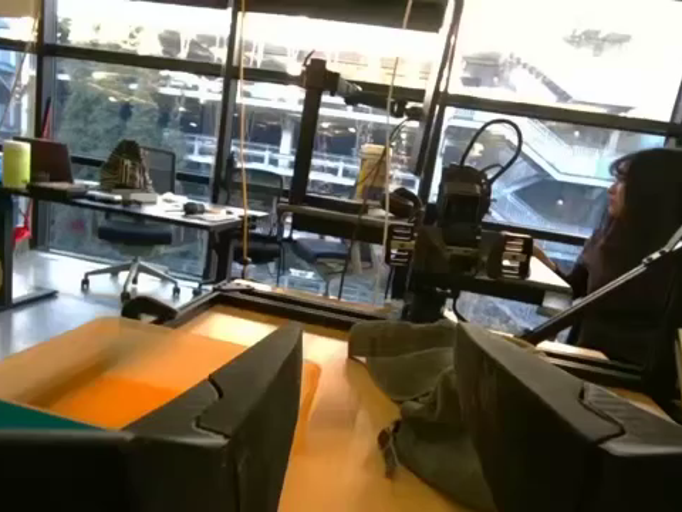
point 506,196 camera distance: 3.02m.
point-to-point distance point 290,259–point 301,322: 2.06m.
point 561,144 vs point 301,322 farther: Point 561,144.
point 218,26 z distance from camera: 3.10m.
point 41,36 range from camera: 3.28m.
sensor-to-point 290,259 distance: 2.84m.
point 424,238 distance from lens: 0.60m.
